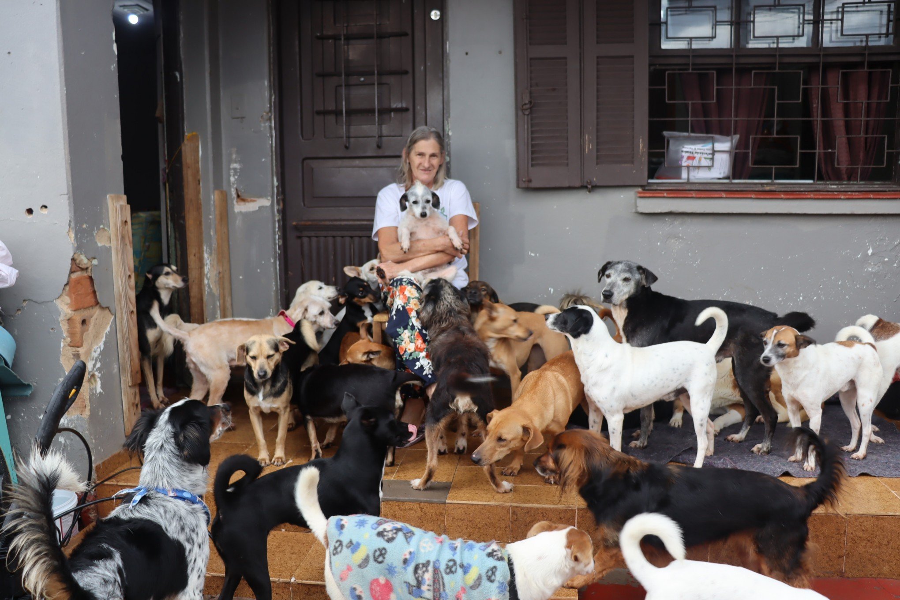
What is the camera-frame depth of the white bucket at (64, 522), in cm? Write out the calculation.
Opposite edges: (59, 489), (61, 541)
Physical size across the view ≈ 23.8 cm
Size in the image = √((61 - 59)² + (541 - 489)²) = 52 px
Focal length ≈ 700 px
Depth = focal length · physical size / size in the image = 700 · 23.8 / 52 = 320.4 cm
